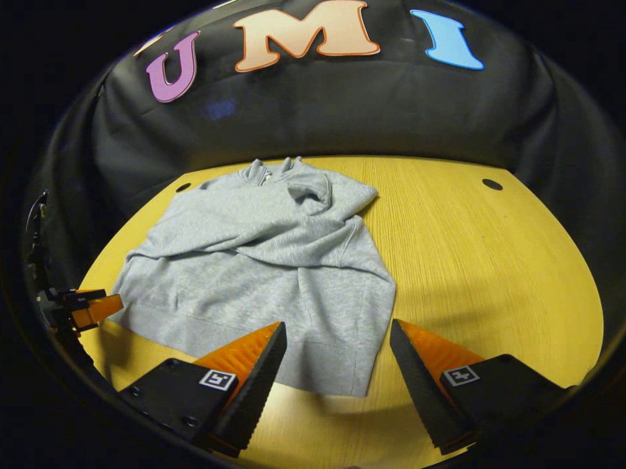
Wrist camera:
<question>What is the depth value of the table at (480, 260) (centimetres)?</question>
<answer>20.0 cm</answer>
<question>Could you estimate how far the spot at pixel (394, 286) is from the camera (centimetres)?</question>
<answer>19.2 cm</answer>
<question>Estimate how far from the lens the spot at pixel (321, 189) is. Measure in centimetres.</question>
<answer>28.3 cm</answer>
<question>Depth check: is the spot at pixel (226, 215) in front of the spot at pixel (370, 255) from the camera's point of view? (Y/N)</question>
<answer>N</answer>
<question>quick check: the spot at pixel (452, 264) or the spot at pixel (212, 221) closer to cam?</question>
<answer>The spot at pixel (452, 264)</answer>
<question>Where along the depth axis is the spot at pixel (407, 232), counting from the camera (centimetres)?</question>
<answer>26.5 cm</answer>
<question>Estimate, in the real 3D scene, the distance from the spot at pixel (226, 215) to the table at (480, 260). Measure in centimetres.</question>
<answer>37.7 cm</answer>
